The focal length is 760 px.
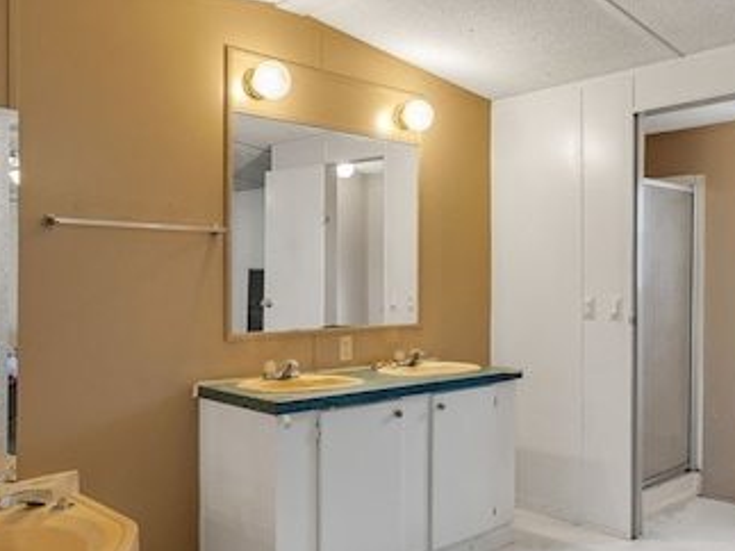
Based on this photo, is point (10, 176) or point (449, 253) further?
point (449, 253)

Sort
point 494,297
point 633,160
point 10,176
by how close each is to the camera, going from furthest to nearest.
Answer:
1. point 494,297
2. point 633,160
3. point 10,176

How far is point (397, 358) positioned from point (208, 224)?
1.14m

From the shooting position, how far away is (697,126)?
452cm

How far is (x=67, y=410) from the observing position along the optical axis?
2.83 meters

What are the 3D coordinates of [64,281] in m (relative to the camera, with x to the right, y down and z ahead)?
(-1.08, 0.02, 2.84)

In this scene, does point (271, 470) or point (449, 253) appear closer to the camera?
point (271, 470)

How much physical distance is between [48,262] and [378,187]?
161 cm

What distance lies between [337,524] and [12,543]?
111 cm

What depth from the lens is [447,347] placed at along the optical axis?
4.12m

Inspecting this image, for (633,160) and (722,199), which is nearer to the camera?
(633,160)

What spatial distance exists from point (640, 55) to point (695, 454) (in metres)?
2.51

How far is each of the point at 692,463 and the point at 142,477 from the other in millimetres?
3316

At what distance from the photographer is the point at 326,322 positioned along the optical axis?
11.9 feet

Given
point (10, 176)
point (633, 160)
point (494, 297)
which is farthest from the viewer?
point (494, 297)

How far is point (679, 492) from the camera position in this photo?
4370 mm

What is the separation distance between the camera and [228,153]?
328 cm

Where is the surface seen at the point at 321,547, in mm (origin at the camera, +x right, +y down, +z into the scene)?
(-166, 1030, 2862)

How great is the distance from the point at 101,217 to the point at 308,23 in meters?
1.32

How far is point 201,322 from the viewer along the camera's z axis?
126 inches

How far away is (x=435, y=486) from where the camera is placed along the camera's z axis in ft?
10.7

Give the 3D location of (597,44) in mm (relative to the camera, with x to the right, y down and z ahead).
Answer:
(1070, -1070, 3451)

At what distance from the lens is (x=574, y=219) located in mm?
3936
